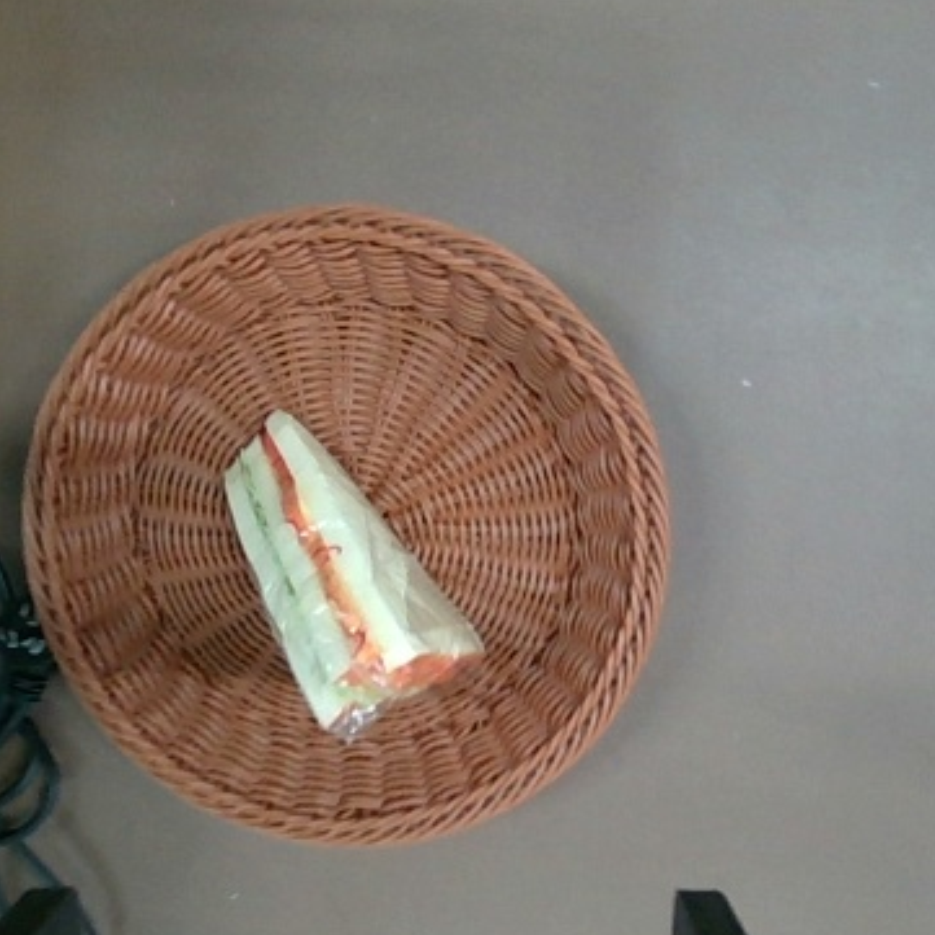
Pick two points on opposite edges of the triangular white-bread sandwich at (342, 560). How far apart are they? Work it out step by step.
True span ≈ 6.3 cm
Edge pixels: (272, 618), (384, 526)
Span in the image = √((384 - 272)² + (618 - 526)²) = 145 px
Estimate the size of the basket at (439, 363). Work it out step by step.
True span ≈ 28.9 cm
Edge pixels: (24, 525), (666, 525)
Span in the image = 666 - 24 = 642 px
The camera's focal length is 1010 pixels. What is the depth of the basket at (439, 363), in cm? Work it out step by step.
Depth = focal length · true span / span in the image = 1010 · 28.9 / 642 = 45.5 cm
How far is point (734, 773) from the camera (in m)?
0.529
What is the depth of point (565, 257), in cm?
47.2
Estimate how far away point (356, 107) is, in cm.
46.1
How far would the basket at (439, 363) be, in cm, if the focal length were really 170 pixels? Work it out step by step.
Depth = focal length · true span / span in the image = 170 · 28.9 / 642 = 7.7 cm
